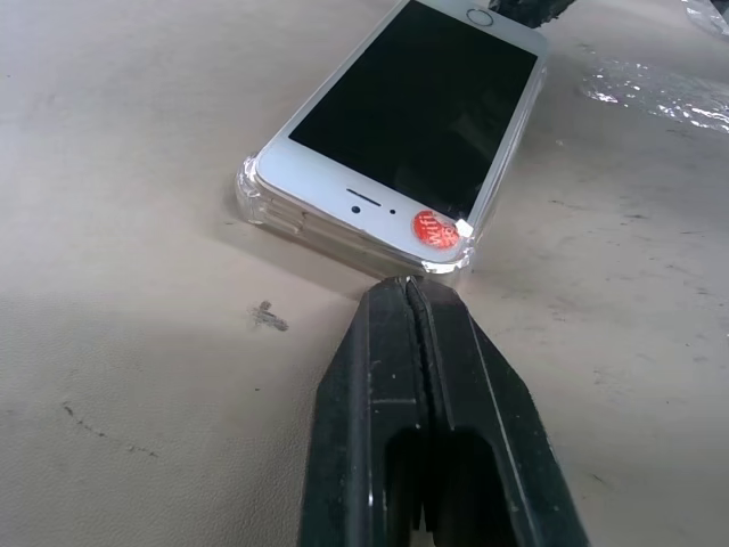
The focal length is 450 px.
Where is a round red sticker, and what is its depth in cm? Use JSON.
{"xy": [436, 229], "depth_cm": 10.7}
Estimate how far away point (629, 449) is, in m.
0.090
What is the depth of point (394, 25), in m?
0.150
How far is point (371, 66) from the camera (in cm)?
13.6
